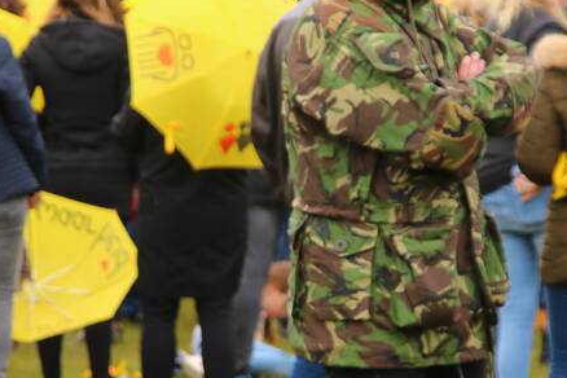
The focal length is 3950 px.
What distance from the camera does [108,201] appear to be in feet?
73.5

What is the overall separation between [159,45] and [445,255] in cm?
719

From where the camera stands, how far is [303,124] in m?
10.2

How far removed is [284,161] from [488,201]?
377cm

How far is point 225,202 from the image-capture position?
18830mm

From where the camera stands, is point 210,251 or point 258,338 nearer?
point 210,251

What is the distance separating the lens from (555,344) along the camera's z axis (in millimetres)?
15802

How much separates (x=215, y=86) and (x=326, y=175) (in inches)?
275

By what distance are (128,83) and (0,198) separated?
6.90ft

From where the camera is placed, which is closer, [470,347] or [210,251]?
[470,347]

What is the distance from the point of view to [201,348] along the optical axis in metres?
20.3

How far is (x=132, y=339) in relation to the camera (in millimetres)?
26043

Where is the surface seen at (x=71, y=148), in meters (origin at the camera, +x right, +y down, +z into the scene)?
(-1.18, -0.23, 21.98)

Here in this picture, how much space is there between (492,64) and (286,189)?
12.0ft

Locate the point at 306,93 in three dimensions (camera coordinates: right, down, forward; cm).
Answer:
(6, -24, 1001)

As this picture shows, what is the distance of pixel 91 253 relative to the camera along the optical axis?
2066 cm

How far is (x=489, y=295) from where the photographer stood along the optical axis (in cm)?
1013

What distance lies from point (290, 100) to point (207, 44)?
22.1 feet

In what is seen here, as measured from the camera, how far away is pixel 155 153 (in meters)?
18.7

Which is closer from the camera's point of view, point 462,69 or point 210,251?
point 462,69

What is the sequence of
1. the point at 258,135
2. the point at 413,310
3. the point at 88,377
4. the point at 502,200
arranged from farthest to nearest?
the point at 88,377 → the point at 502,200 → the point at 258,135 → the point at 413,310

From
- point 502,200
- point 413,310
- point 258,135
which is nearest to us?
point 413,310

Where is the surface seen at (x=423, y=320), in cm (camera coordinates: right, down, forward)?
(35, 33, 991)
